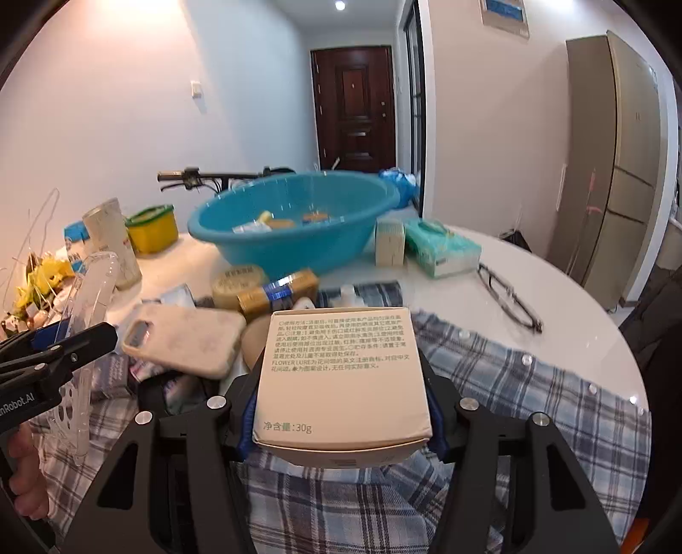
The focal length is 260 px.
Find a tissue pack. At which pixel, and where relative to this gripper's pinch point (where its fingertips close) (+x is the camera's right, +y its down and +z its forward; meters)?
[439,252], offset (0.132, -0.080, 0.201)

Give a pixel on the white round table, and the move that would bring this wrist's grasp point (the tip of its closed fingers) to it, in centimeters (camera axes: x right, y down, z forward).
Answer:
[469, 290], offset (17.3, -2.9, 19.5)

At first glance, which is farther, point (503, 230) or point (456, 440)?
point (503, 230)

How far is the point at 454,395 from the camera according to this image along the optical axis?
0.077 m

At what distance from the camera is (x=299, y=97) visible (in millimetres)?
2581

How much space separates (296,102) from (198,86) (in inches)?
74.48

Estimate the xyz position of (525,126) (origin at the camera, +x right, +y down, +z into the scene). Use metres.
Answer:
(1.086, -0.928, 1.029)

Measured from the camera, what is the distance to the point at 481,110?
105.4cm

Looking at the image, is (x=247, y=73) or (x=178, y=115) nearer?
(x=178, y=115)

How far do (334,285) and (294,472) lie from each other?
243 millimetres

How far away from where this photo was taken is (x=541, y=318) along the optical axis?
264 millimetres

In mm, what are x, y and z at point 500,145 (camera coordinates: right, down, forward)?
(928, -806, 1149)

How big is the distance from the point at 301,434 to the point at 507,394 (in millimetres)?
213

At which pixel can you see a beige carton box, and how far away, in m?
[341, 370], 0.086 m

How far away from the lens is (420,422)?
0.229ft

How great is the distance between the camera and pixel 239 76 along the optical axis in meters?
1.295

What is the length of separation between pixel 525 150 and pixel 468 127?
1.330ft

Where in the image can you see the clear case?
[85,323]

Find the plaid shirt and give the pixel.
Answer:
(532, 409)

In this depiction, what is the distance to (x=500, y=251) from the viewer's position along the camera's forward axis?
1.324 ft

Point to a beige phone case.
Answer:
(183, 336)

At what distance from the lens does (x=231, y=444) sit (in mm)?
59
